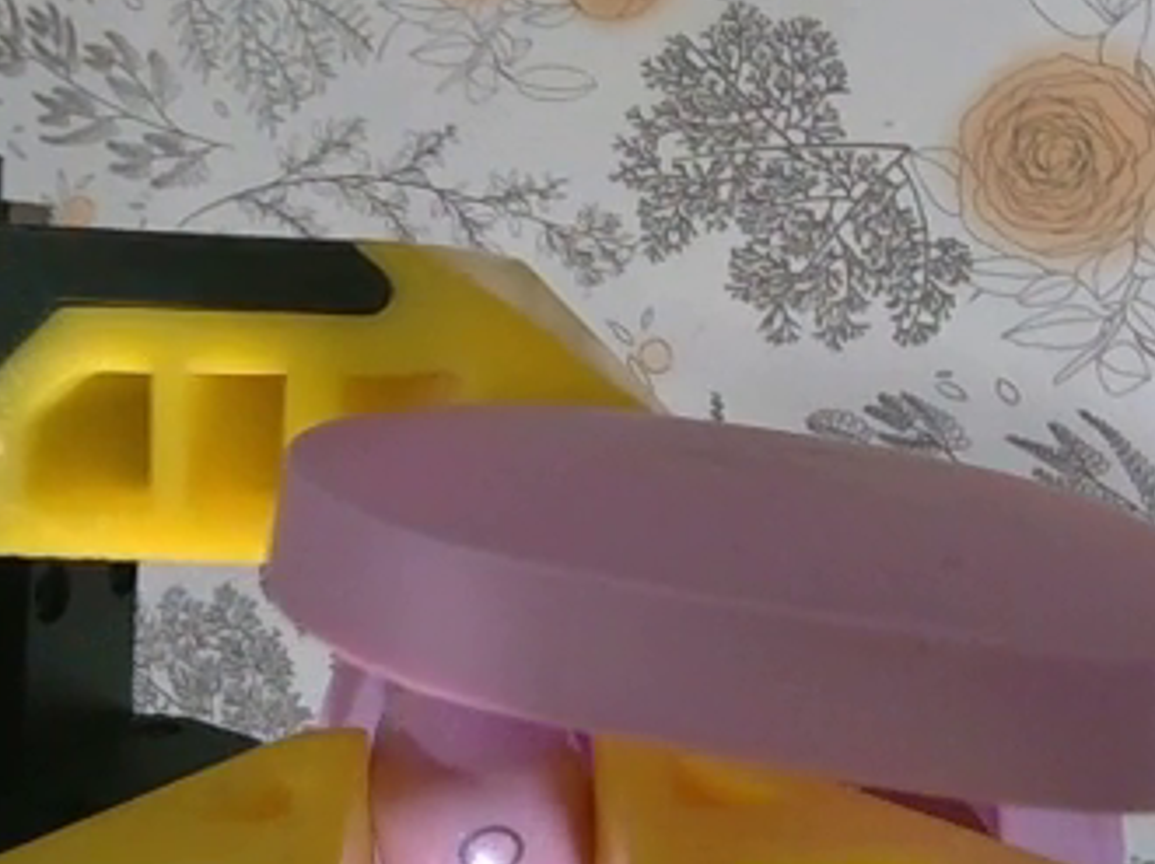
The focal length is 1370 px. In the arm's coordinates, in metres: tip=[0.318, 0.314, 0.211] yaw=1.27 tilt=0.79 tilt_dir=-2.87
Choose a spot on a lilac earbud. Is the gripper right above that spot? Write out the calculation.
Lilac earbud: pixel (484, 862)
Going straight down, the gripper lands at: (482, 792)
Error right in the picture ≈ 0.002 m
Error up in the picture ≈ -0.004 m
Picture right, in the arm's axes = (cos(yaw), sin(yaw)) = (cos(1.27), sin(1.27)) = (0.296, 0.955)
Picture up, in the arm's axes = (-sin(yaw), cos(yaw)) = (-0.955, 0.296)
Move = error right · picture right + error up · picture up = 0.002 · (0.296, 0.955) + (-0.004) · (-0.955, 0.296) = (0.004, 0.001) m
Target = tip + move = (0.318, 0.314) + (0.004, 0.001) = (0.322, 0.315) m
Length of the move = √(0.004² + 0.001²) = 0.004 m
Lined up (within 0.02 m)? 0.004 < 0.02, so yes
